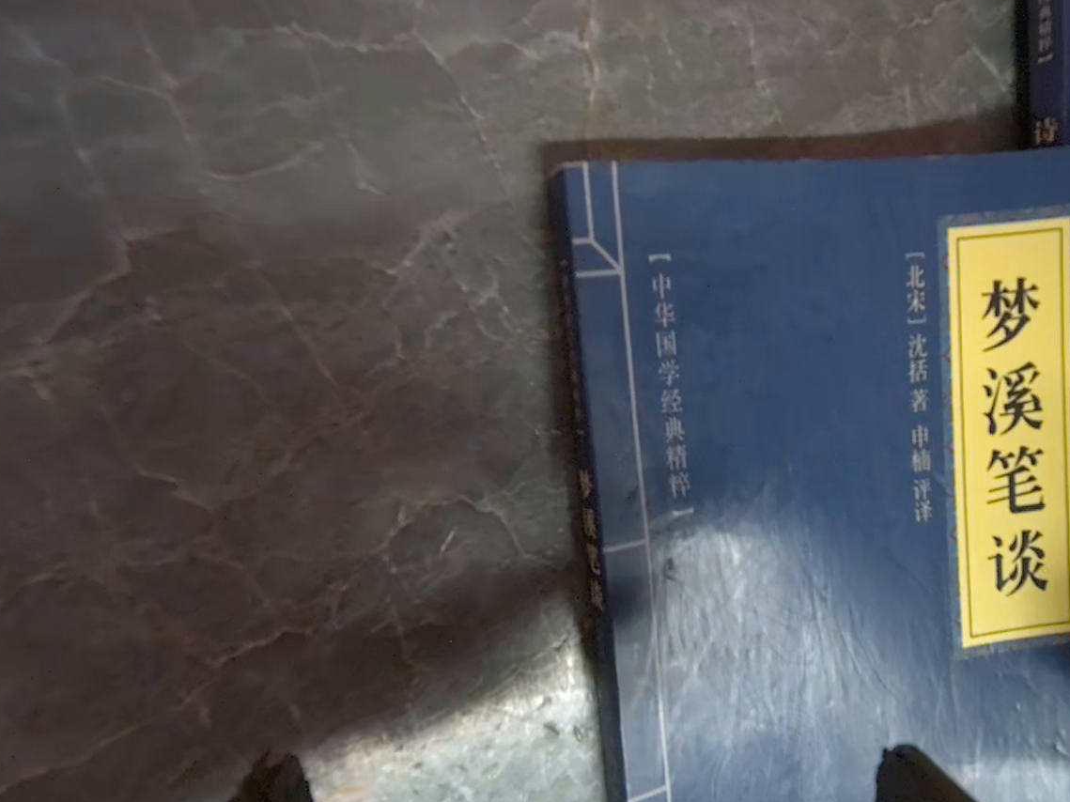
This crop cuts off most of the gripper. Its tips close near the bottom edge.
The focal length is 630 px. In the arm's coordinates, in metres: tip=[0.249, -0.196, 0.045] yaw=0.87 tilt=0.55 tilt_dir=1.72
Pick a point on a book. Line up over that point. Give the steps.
Book: pixel (849, 331)
Spot straight below the gripper: (528, 679)
Error right in the picture ≈ 0.065 m
Error up in the picture ≈ 0.066 m
Picture right, in the arm's axes = (cos(yaw), sin(yaw)) = (cos(0.87), sin(0.87)) = (0.645, 0.764)
Picture up, in the arm's axes = (-sin(yaw), cos(yaw)) = (-0.764, 0.645)
Move = error right * picture right + error up * picture up = 0.065 * (0.645, 0.764) + 0.066 * (-0.764, 0.645) = (-0.008, 0.092) m
Goal = tip + move = (0.249, -0.196) + (-0.008, 0.092) = (0.241, -0.104) m
Distance to move = sqrt((-0.008)^2 + 0.092^2) = 0.092 m
Lined up already (within 0.02 m)? 0.092 >= 0.02, so no
